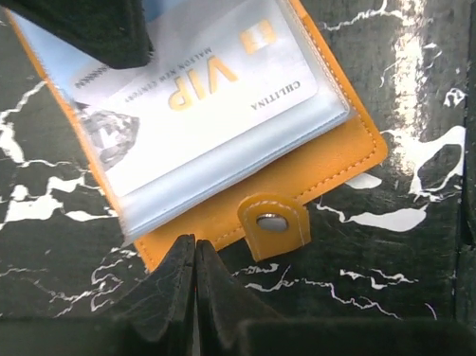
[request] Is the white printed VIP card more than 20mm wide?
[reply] Yes.
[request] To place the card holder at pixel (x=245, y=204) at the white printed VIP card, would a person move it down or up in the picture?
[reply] up
